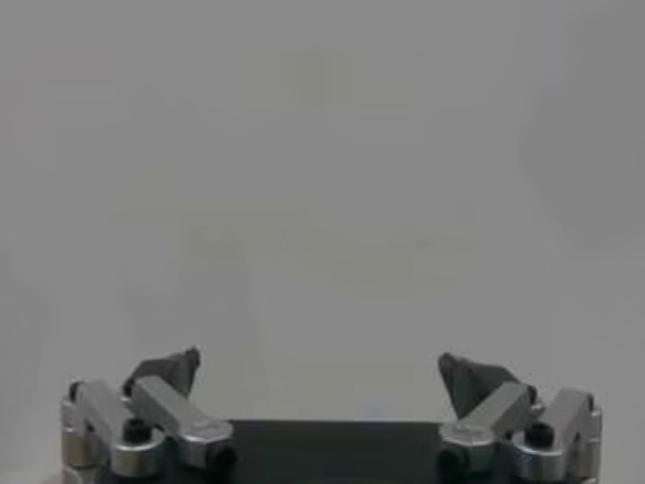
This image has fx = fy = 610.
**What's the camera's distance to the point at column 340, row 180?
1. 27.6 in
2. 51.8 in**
1

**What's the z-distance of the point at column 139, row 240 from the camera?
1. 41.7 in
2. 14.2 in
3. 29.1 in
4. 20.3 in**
3

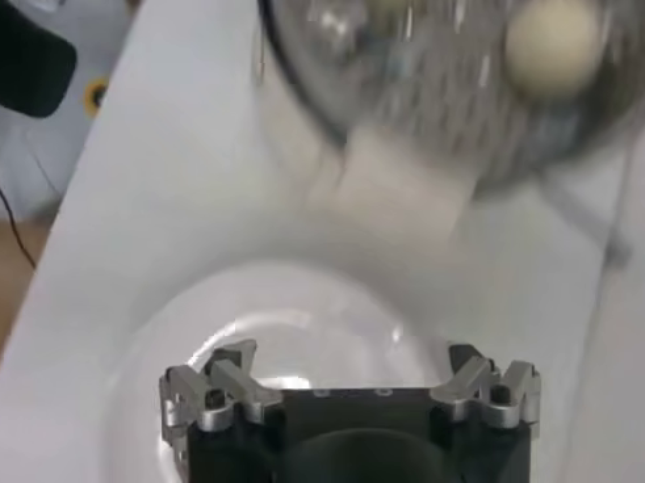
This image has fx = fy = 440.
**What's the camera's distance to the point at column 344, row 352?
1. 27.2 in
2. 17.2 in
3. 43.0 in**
2

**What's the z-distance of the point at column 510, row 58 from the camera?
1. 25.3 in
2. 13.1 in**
2

